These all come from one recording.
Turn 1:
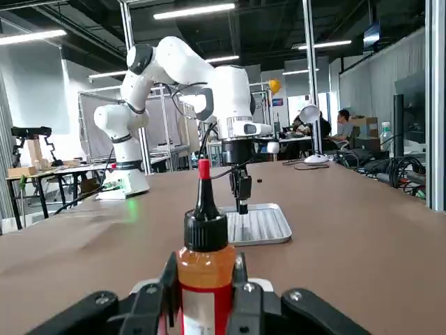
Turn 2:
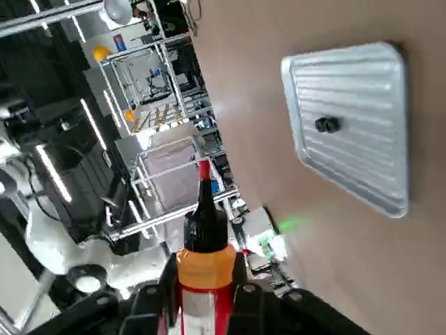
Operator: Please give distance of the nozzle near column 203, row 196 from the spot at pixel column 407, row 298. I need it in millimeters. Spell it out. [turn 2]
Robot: Three hundred ninety millimetres.
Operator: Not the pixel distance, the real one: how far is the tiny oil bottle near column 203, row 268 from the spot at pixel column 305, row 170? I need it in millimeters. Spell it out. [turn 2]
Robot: Four hundred sixty-six millimetres.
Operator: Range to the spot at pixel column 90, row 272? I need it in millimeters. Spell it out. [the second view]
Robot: Nine hundred three millimetres.
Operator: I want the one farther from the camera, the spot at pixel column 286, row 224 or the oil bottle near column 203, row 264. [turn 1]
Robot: The spot at pixel column 286, row 224.
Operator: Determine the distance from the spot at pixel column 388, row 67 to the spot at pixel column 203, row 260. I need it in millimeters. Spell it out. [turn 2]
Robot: Two hundred fifty-six millimetres.
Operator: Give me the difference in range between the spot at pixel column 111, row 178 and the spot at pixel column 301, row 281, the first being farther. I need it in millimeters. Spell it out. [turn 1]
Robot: Seven hundred fifty-four millimetres.
